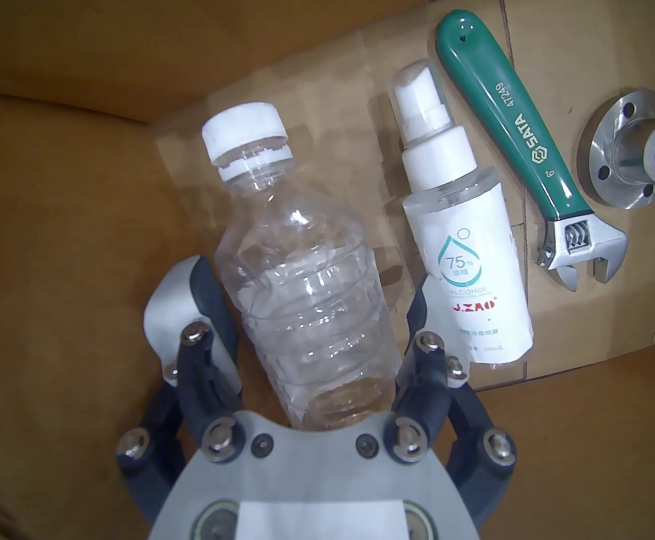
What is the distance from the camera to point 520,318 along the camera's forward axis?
12.2 centimetres

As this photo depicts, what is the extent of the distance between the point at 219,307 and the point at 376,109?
4.67 inches

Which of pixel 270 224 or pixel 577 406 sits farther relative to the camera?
pixel 577 406

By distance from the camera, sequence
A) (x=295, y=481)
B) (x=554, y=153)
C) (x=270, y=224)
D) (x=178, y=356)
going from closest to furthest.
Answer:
(x=295, y=481)
(x=178, y=356)
(x=270, y=224)
(x=554, y=153)

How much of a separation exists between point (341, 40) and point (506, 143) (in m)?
0.10

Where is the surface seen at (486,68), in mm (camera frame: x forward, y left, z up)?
(108, -73, 92)

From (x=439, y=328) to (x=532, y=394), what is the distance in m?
0.12

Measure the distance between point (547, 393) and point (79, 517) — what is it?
23.7cm

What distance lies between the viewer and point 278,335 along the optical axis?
10.4 cm

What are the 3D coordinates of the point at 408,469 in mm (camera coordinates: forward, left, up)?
(52, -18, -44)

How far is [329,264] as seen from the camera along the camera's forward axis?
100 millimetres

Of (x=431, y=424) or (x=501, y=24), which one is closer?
(x=431, y=424)

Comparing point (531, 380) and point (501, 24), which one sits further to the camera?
point (531, 380)

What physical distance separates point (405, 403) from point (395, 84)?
0.439 feet

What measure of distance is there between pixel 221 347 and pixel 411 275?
0.11 m

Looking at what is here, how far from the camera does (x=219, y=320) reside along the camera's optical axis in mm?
98

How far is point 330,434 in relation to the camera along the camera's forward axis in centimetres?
5.8

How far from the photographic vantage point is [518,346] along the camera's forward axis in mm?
124

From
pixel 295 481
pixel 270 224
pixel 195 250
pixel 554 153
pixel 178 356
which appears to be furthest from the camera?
pixel 195 250

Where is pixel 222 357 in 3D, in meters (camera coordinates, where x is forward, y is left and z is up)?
(0.084, 0.037, -0.031)

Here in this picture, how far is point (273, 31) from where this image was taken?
0.10 meters

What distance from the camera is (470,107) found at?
4.78 inches

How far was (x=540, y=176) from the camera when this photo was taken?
0.404 ft
